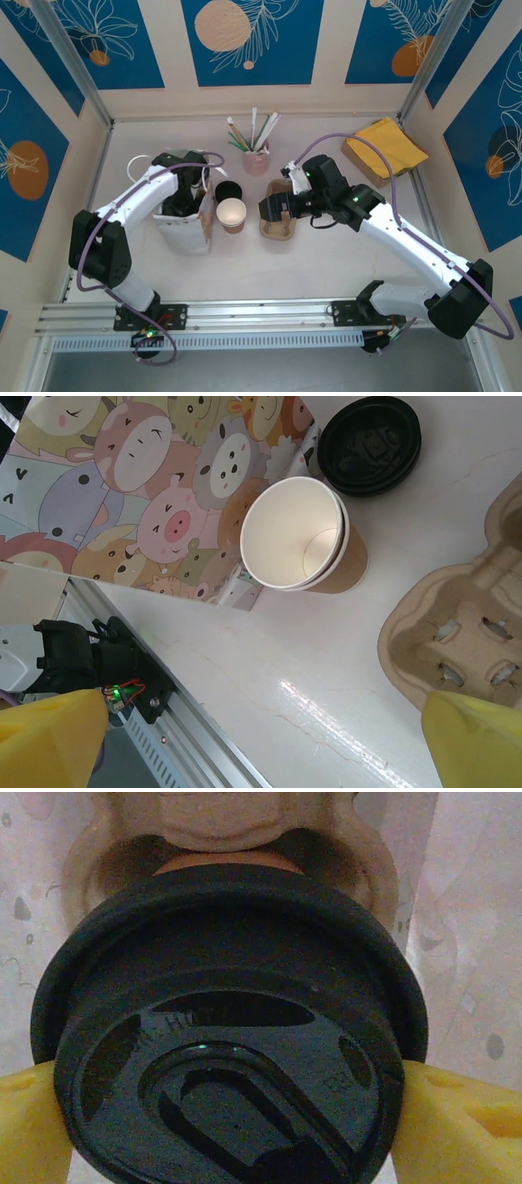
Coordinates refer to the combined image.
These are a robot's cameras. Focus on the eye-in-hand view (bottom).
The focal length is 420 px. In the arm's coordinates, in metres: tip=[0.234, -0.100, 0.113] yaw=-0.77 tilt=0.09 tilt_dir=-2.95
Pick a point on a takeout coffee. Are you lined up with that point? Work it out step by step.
Takeout coffee: pixel (228, 1023)
Where the gripper would land: (230, 1083)
Gap right in the picture ≈ 0.000 m
Gap up in the picture ≈ 0.028 m
Picture right, in the arm's axes = (cos(yaw), sin(yaw)) = (cos(-0.77), sin(-0.77)) = (0.718, -0.696)
Picture up, in the arm's axes = (-sin(yaw), cos(yaw)) = (0.696, 0.718)
Move = gap right · picture right + gap up · picture up = 0.000 · (0.718, -0.696) + 0.028 · (0.696, 0.718) = (0.019, 0.020) m
Goal = tip + move = (0.234, -0.100) + (0.019, 0.020) = (0.253, -0.080) m
Length of the move = √(0.019² + 0.020²) = 0.028 m
Lined up (within 0.02 m)? 0.028 ≥ 0.02, so no
